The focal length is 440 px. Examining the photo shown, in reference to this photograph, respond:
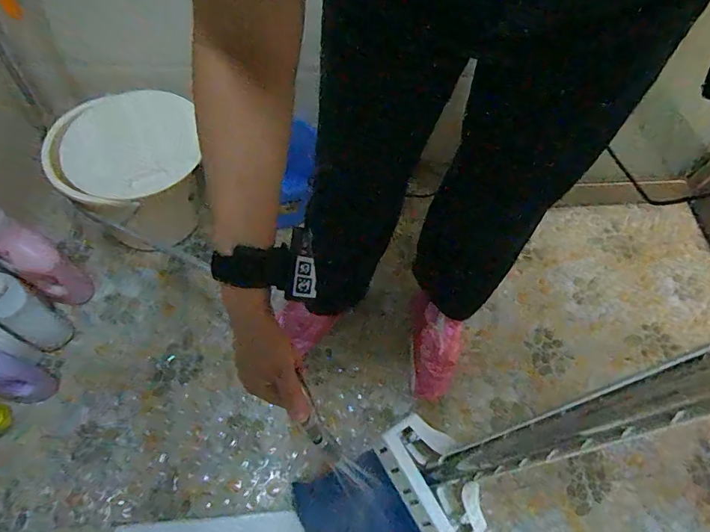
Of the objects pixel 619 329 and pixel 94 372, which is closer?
pixel 94 372

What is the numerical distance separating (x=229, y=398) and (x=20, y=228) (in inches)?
21.47

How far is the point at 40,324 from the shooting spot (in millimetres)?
909

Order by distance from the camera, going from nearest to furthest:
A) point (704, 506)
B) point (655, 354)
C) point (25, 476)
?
1. point (25, 476)
2. point (704, 506)
3. point (655, 354)

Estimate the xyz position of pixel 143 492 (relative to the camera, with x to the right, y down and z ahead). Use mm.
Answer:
(-419, 449, 870)

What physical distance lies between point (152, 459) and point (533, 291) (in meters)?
0.982

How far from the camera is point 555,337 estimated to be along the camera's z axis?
3.619 feet

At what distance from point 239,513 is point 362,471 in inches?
10.30

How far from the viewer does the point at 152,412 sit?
929mm

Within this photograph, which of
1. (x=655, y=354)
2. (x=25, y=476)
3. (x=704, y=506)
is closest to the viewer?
(x=25, y=476)

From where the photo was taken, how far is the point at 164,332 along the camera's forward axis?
3.395ft

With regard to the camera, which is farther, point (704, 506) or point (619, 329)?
point (619, 329)

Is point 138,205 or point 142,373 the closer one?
point 138,205

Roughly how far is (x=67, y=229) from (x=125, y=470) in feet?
1.799

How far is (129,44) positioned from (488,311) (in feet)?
3.478

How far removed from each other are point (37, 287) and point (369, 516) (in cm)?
83.3

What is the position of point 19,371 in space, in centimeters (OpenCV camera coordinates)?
(-65.8, 20.8, 86.5)

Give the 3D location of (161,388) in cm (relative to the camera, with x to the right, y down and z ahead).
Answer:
(-41.7, 26.5, 95.1)

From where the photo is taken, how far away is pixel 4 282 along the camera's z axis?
83.1 centimetres

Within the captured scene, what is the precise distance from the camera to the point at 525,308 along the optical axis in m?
1.133

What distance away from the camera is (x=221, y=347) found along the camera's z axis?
1.014m

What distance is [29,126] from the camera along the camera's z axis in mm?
935

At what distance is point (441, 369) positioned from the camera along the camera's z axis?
98.4 centimetres
